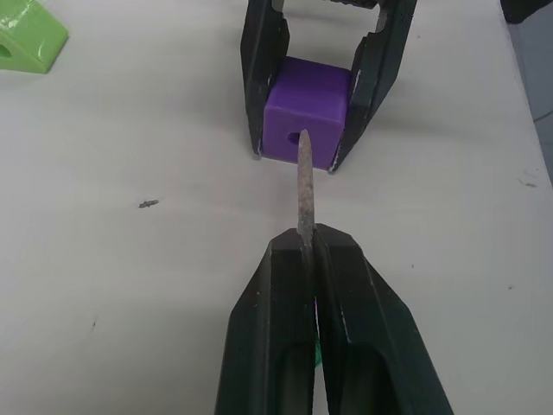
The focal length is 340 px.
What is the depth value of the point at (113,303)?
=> 110 mm.
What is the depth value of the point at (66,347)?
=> 104 mm.
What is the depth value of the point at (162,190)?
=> 132 mm.
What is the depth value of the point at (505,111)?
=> 161 mm.
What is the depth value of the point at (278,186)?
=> 135 mm.
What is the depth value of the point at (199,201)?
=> 130 mm.
